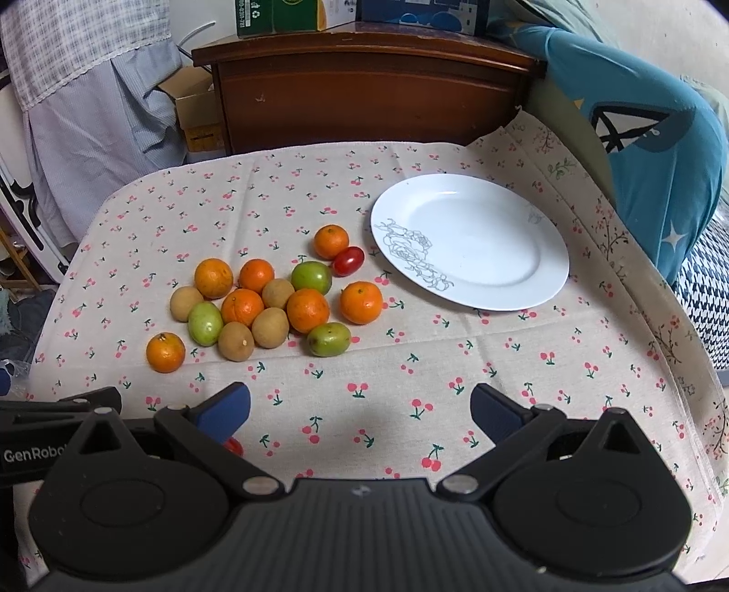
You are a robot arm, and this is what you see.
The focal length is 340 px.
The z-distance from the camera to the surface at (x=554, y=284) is 0.271m.
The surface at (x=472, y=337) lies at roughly 0.250m from the camera.
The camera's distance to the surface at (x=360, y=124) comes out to 0.443m.
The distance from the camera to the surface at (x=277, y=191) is 0.365m.
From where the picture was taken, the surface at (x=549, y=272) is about 0.283m away.
